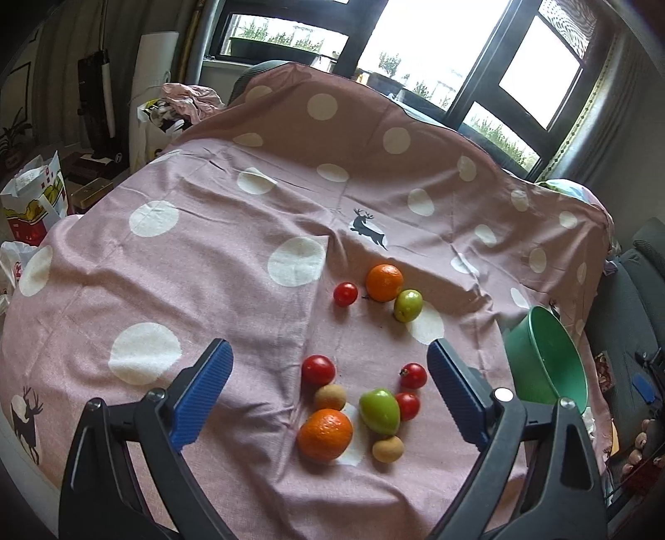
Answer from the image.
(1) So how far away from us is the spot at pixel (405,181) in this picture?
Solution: 20.1 inches
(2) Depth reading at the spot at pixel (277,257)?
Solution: 10.9 inches
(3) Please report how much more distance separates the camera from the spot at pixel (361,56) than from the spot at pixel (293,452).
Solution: 27.9 inches
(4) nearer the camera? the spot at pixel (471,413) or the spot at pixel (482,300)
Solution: The spot at pixel (471,413)
